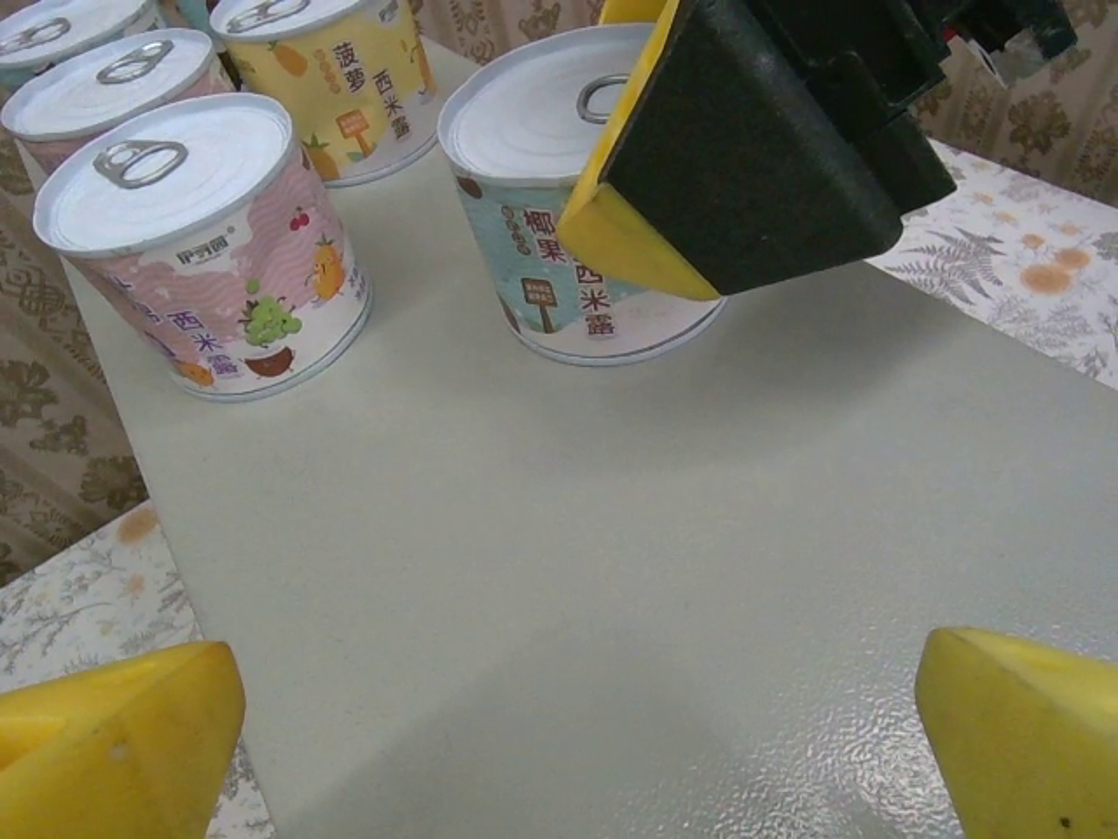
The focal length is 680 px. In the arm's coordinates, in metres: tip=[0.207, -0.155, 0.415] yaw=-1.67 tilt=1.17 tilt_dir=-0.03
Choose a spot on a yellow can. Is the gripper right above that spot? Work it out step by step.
Yellow can: pixel (343, 62)
Spot straight below the gripper: (620, 766)
Error right in the picture ~ -0.083 m
Error up in the picture ~ 0.228 m
Picture right, in the arm's axes = (cos(yaw), sin(yaw)) = (cos(-1.67), sin(-1.67)) = (-0.099, -0.995)
Picture up, in the arm's axes = (-sin(yaw), cos(yaw)) = (0.995, -0.099)
Move = error right * picture right + error up * picture up = -0.083 * (-0.099, -0.995) + 0.228 * (0.995, -0.099) = (0.235, 0.060) m
Target = tip + move = (0.207, -0.155) + (0.235, 0.060) = (0.442, -0.095) m
Distance to move = sqrt(0.235**2 + 0.060**2) = 0.243 m
Lined up (within 0.02 m)? 0.243 >= 0.02, so no
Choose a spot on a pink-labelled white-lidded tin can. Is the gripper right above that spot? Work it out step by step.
Pink-labelled white-lidded tin can: pixel (196, 217)
Spot straight below the gripper: (620, 766)
Error right in the picture ~ -0.095 m
Error up in the picture ~ 0.117 m
Picture right, in the arm's axes = (cos(yaw), sin(yaw)) = (cos(-1.67), sin(-1.67)) = (-0.099, -0.995)
Picture up, in the arm's axes = (-sin(yaw), cos(yaw)) = (0.995, -0.099)
Move = error right * picture right + error up * picture up = -0.095 * (-0.099, -0.995) + 0.117 * (0.995, -0.099) = (0.126, 0.083) m
Target = tip + move = (0.207, -0.155) + (0.126, 0.083) = (0.333, -0.072) m
Distance to move = sqrt(0.126**2 + 0.083**2) = 0.151 m
Lined up (within 0.02 m)? 0.151 >= 0.02, so no
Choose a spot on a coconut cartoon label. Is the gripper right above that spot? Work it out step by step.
Coconut cartoon label: pixel (254, 298)
Spot straight below the gripper: (620, 766)
Error right in the picture ~ -0.093 m
Error up in the picture ~ 0.116 m
Picture right, in the arm's axes = (cos(yaw), sin(yaw)) = (cos(-1.67), sin(-1.67)) = (-0.099, -0.995)
Picture up, in the arm's axes = (-sin(yaw), cos(yaw)) = (0.995, -0.099)
Move = error right * picture right + error up * picture up = -0.093 * (-0.099, -0.995) + 0.116 * (0.995, -0.099) = (0.125, 0.081) m
Target = tip + move = (0.207, -0.155) + (0.125, 0.081) = (0.332, -0.074) m
Distance to move = sqrt(0.125**2 + 0.081**2) = 0.149 m
Lined up (within 0.02 m)? 0.149 >= 0.02, so no
